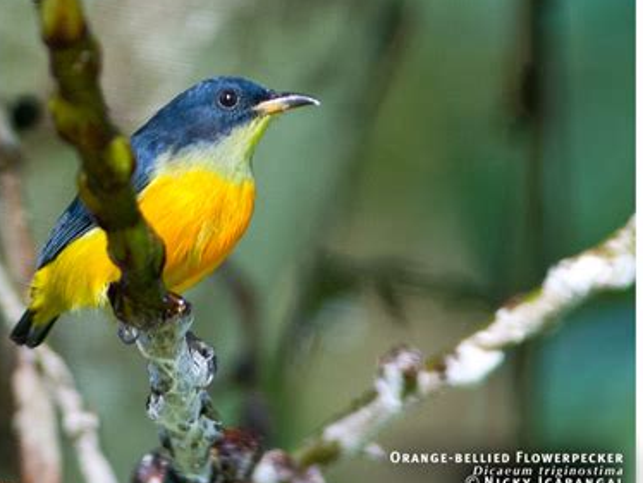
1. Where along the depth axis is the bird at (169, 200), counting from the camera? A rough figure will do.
43 cm
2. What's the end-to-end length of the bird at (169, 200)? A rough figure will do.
9 cm
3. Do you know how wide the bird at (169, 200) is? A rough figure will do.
4 cm
